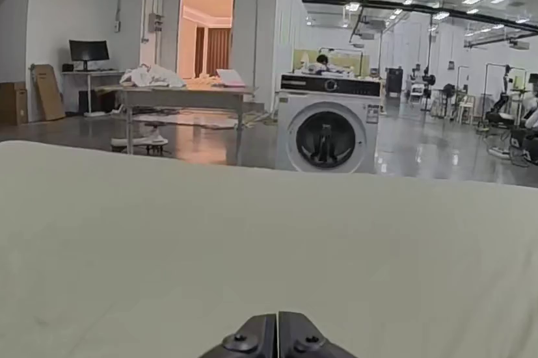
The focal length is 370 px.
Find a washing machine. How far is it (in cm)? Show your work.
Pixel: (326, 115)
Edge pixels: (277, 121), (377, 127)
Size in pixels = sqrt((377 - 277)^2 + (127 - 121)^2) = 100 px
Actual size ≈ 58.2 cm
Distance = focal length * actual size / size in pixels = 370 * 58.2 / 100 = 215.3 cm
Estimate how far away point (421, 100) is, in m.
7.62
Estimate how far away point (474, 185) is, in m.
1.03
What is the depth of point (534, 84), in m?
5.03
